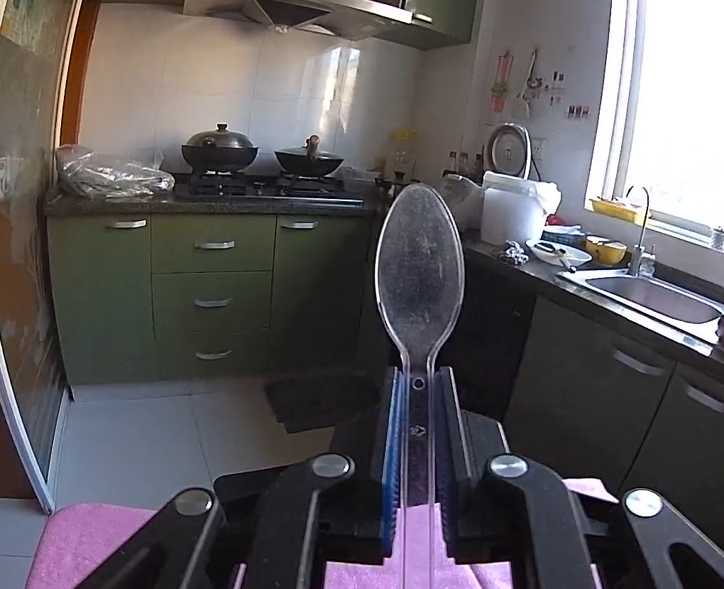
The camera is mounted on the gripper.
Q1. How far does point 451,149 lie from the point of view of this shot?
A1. 1.99m

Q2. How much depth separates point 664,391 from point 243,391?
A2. 1.09m

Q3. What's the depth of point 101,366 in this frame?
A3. 1.49m

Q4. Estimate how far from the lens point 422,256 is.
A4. 0.13m

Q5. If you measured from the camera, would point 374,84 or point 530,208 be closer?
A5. point 530,208

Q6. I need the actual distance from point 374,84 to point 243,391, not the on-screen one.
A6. 1.65m

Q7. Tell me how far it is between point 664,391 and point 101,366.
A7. 1.81m

